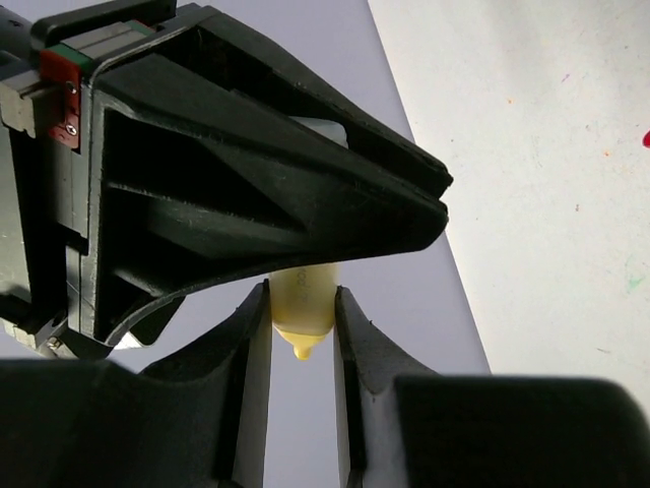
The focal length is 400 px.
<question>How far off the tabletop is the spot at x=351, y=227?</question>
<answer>around 183 mm</answer>
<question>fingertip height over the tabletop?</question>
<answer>around 202 mm</answer>
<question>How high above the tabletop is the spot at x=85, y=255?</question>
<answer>around 252 mm</answer>
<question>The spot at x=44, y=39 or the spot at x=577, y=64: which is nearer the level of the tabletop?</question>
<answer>the spot at x=577, y=64</answer>
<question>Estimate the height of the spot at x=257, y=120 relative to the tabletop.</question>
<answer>around 195 mm</answer>
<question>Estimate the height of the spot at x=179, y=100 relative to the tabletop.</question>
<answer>around 208 mm</answer>
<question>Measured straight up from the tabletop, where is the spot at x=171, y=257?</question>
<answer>around 235 mm</answer>
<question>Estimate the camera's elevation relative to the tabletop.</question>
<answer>around 190 mm</answer>
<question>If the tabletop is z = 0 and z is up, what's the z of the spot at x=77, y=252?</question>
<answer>around 254 mm</answer>
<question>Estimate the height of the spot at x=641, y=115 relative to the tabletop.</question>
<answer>around 0 mm</answer>
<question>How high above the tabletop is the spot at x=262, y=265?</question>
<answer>around 208 mm</answer>
